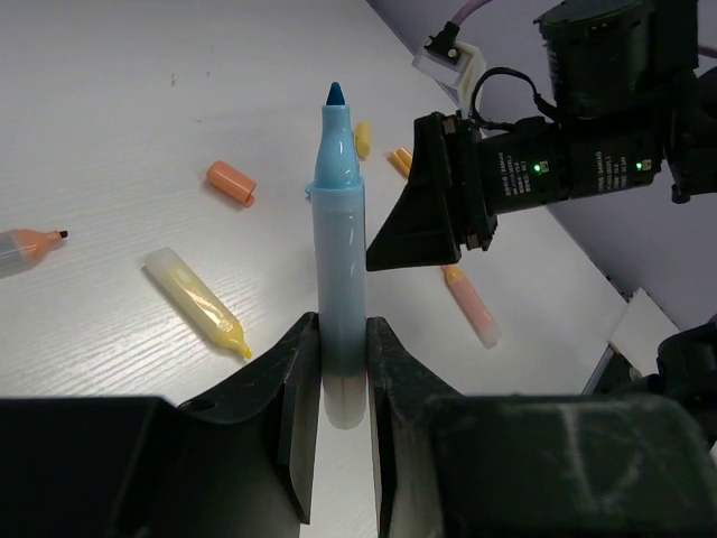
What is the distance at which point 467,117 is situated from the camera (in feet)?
0.984

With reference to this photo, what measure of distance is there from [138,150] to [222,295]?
14.7 centimetres

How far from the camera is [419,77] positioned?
706 mm

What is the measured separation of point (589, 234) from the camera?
71.6 cm

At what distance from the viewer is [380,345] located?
0.365 feet

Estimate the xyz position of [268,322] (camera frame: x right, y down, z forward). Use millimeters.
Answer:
(-73, 37, 343)

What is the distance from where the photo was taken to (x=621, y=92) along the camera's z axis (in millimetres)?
246

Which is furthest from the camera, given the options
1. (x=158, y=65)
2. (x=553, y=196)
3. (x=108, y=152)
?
(x=158, y=65)

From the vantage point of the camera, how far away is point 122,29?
0.428 m

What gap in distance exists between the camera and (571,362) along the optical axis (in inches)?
20.26

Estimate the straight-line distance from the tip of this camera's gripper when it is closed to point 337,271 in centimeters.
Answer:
3.6

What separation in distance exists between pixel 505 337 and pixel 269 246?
0.895 ft

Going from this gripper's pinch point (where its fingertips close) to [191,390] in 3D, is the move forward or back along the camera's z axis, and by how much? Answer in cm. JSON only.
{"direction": "forward", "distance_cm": 13.9}

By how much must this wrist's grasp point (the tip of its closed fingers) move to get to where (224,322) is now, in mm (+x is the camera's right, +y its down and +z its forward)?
(-92, 17, 162)

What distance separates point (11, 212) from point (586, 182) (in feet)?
1.248

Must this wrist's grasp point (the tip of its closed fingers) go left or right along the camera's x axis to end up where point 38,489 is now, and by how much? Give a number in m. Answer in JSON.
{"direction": "left", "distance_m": 0.017}

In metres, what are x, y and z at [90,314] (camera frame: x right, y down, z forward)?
(-0.175, 0.025, 0.281)

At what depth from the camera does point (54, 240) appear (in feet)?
0.939

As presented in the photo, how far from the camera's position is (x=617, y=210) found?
2.219 feet

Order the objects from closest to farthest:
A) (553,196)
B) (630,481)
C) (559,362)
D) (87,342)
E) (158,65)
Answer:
(630,481)
(87,342)
(553,196)
(158,65)
(559,362)

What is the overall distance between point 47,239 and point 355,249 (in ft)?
0.859

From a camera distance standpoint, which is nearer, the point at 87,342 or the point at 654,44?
the point at 654,44

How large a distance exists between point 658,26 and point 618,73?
0.026 m

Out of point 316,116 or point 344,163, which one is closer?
point 344,163

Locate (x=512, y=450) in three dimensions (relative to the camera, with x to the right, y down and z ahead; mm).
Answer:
(11, 13, 32)

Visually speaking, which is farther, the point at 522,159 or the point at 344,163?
the point at 522,159

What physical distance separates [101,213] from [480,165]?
0.274 m
